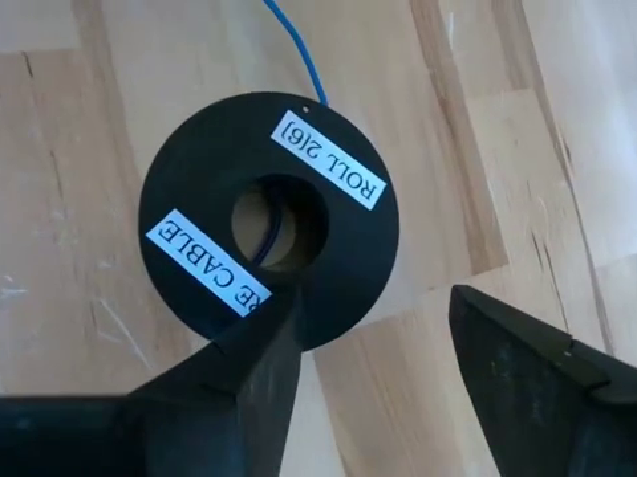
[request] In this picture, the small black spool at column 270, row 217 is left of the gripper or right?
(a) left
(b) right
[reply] a
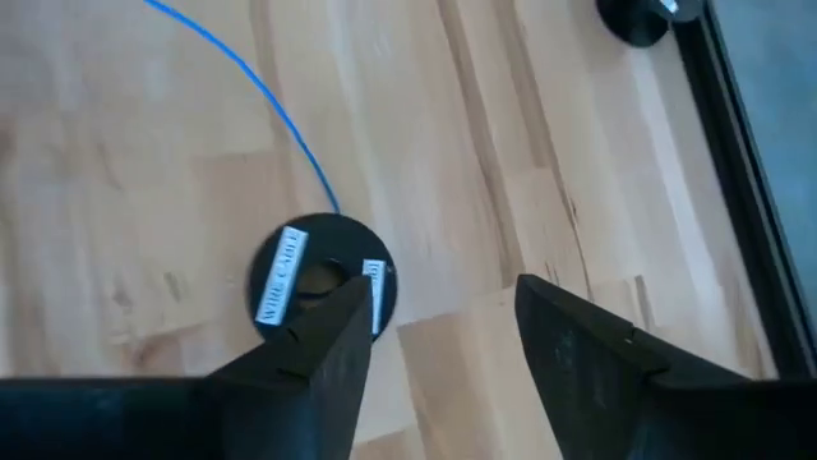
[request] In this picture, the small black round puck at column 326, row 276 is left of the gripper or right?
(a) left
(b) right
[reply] a
